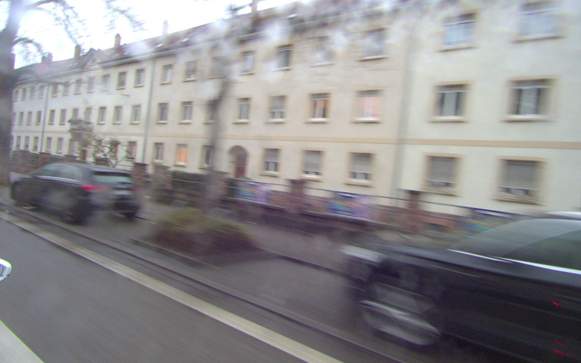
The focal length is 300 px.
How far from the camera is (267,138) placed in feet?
58.3

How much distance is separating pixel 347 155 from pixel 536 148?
748 cm

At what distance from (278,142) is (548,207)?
40.9ft

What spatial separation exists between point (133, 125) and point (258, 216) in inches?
788

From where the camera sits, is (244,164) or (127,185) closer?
(127,185)

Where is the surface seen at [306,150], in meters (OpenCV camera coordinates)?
(0.82, -2.06, 16.33)

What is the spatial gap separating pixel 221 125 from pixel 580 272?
5753 mm

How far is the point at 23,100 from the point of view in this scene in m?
38.6

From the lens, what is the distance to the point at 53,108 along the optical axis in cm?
3321

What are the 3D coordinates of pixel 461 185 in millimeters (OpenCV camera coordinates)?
(7088, -166, 12460)

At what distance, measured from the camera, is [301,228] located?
367 inches

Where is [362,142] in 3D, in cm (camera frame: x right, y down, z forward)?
(348, -226, 1471)

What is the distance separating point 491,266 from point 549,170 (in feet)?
36.4

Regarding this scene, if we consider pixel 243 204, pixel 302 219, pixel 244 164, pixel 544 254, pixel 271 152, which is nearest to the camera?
pixel 544 254

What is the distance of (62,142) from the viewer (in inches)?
1265

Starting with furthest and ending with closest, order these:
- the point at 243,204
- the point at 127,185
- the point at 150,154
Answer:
the point at 150,154 → the point at 243,204 → the point at 127,185

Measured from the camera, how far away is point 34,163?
2333cm

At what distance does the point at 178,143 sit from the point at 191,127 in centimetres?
165

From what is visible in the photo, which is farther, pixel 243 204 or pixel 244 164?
pixel 244 164

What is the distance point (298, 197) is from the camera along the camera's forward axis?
9.52 m

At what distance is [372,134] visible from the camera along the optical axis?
14.5 m

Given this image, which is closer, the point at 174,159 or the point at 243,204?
the point at 243,204

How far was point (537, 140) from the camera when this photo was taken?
11.2 metres
